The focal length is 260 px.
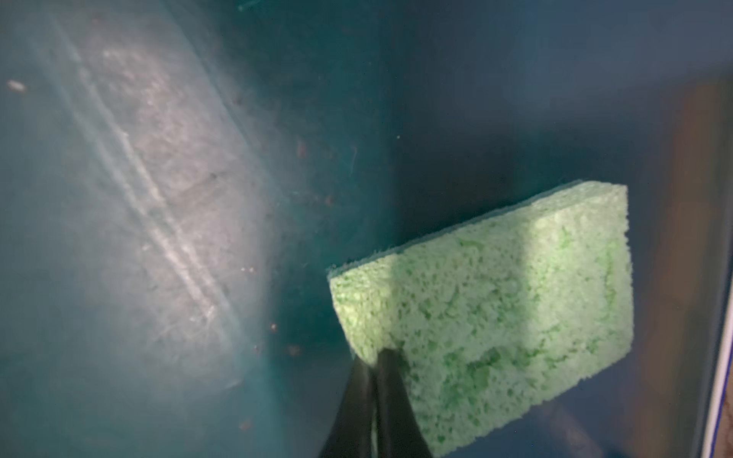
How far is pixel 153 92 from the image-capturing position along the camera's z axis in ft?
0.249

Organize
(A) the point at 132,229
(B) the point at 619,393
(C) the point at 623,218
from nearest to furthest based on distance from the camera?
(A) the point at 132,229 < (C) the point at 623,218 < (B) the point at 619,393

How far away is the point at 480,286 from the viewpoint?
9.2cm

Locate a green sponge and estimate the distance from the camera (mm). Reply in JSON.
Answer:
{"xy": [495, 317], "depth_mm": 94}

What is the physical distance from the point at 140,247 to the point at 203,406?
0.188 ft

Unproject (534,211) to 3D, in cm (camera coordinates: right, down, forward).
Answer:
(6.4, 0.0, 10.0)

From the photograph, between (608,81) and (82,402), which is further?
(608,81)

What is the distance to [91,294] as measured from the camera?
7.9 cm

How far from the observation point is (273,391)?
9.7cm

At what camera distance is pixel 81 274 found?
0.078 meters

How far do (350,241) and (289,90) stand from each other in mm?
53

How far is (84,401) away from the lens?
8.3 centimetres

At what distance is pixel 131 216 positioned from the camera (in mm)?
79

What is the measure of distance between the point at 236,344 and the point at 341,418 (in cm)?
5.0

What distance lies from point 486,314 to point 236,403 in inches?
3.80

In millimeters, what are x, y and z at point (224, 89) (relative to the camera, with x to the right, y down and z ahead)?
(-45, -35, 80)

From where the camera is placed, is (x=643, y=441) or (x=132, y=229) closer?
(x=132, y=229)

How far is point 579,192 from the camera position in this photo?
0.346 ft
